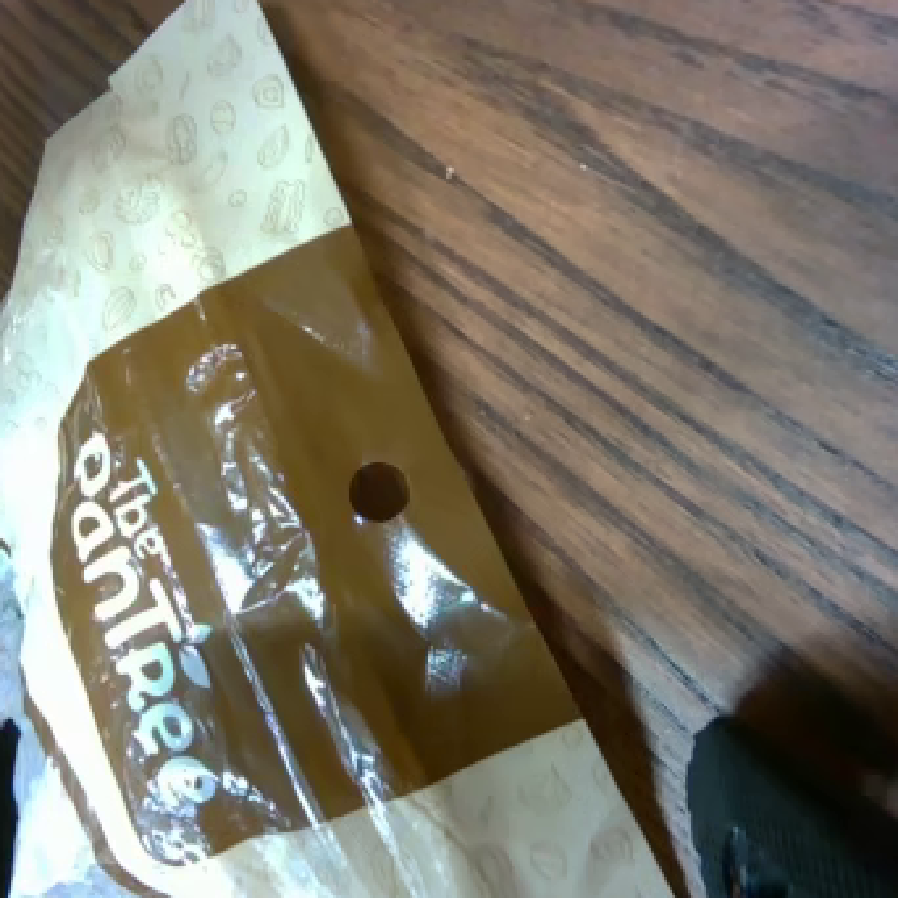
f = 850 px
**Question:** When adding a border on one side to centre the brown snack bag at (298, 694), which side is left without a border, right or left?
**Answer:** right

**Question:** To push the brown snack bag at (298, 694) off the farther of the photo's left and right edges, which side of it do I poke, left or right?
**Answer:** left

